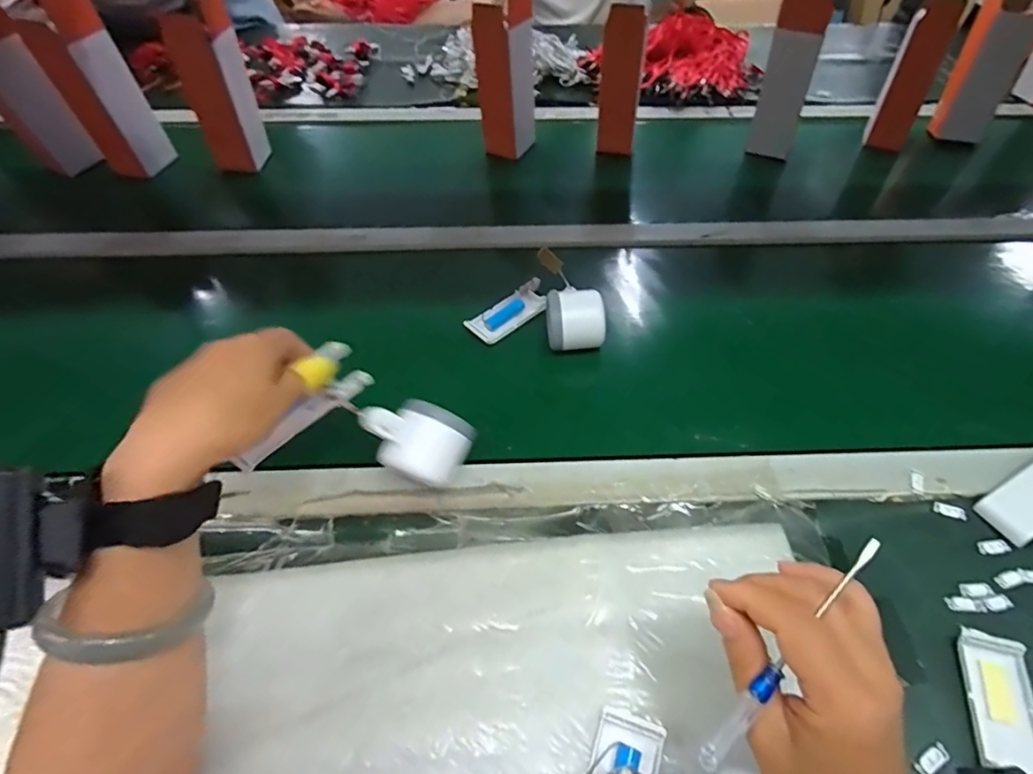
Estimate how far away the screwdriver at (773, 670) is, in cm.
24.6
